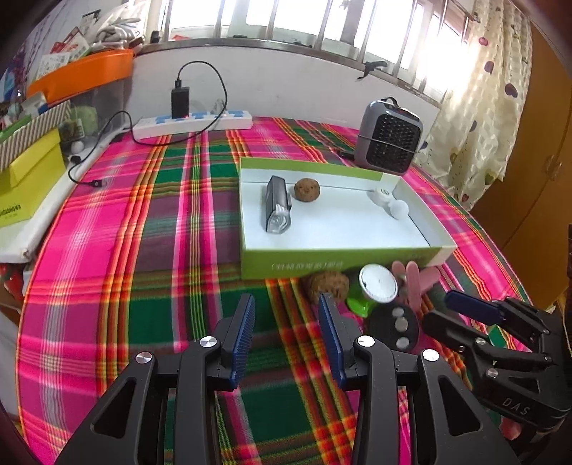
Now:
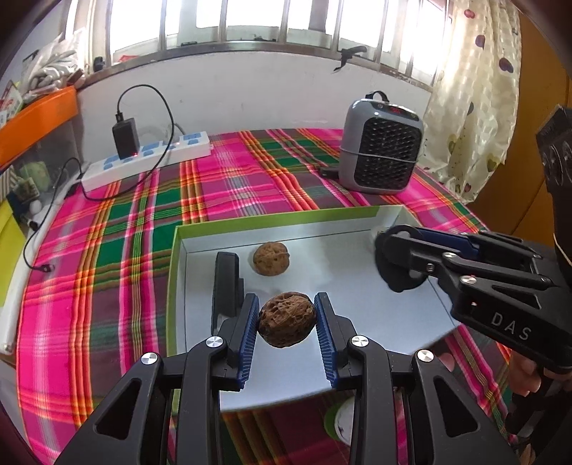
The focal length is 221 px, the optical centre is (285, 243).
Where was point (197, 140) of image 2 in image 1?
[241, 115]
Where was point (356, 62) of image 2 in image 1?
[377, 74]
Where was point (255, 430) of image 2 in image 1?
[291, 296]
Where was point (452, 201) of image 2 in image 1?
[445, 194]
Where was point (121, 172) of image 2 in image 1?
[173, 127]
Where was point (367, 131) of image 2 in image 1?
[379, 123]
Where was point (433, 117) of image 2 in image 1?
[439, 131]
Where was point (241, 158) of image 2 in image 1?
[277, 135]
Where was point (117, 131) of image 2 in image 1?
[175, 94]
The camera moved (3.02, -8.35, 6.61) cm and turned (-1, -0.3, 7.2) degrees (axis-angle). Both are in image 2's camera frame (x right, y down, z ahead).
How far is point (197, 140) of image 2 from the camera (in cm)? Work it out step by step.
In image 1: (241, 115)
Lens distortion: too large to triangulate
Estimated depth ≈ 33.8 cm
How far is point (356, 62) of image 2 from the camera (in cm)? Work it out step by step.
In image 1: (377, 74)
Lens distortion: too large to triangulate
Estimated depth ≈ 41.1 cm
